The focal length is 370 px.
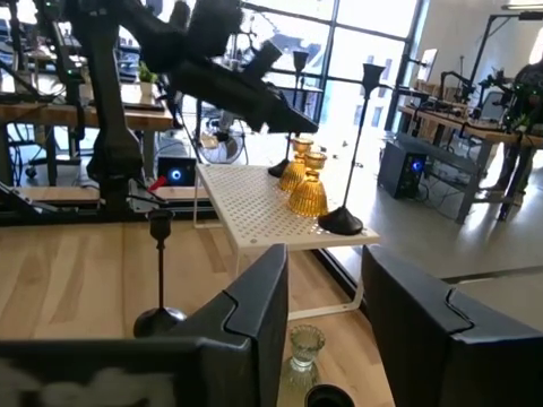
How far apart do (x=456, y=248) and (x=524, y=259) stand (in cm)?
53.1

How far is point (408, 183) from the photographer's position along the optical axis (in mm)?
3605

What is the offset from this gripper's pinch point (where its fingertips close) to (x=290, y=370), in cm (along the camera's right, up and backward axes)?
(0.3, -16.8, -30.1)

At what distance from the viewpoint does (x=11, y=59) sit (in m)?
1.791

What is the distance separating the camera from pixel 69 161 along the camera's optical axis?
9.062ft

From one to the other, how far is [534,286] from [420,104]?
2.295 metres

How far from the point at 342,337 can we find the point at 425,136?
3.804m

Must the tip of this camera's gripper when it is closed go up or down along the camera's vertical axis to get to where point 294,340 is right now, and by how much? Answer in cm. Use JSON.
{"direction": "down", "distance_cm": 12.7}

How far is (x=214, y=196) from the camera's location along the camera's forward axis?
592 millimetres

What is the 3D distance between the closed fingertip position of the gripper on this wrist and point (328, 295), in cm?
53.4

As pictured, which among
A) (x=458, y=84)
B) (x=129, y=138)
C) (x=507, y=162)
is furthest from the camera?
(x=458, y=84)

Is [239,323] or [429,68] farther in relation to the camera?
[429,68]

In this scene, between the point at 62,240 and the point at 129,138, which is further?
the point at 129,138

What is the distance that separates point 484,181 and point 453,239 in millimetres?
934

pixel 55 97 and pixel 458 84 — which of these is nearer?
pixel 55 97

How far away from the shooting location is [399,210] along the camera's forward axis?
3350 millimetres

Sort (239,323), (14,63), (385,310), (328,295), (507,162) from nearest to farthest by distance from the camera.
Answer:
(239,323) → (385,310) → (328,295) → (14,63) → (507,162)

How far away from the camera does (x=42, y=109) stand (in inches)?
60.76

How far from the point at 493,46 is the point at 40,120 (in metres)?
4.587

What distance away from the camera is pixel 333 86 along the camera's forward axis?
474.0 centimetres

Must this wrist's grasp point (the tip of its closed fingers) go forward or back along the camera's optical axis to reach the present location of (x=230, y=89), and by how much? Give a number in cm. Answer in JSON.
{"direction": "forward", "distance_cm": 39.2}

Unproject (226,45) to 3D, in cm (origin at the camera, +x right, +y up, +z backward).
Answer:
(-5.6, 20.3, -47.6)

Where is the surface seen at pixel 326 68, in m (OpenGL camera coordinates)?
(0.706, 1.726, -4.652)

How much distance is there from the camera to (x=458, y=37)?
4.346 metres

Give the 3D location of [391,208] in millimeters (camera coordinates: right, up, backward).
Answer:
(1132, -48, -3384)

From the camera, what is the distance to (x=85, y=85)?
1590 mm

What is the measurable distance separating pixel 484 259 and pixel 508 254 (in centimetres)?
27.7
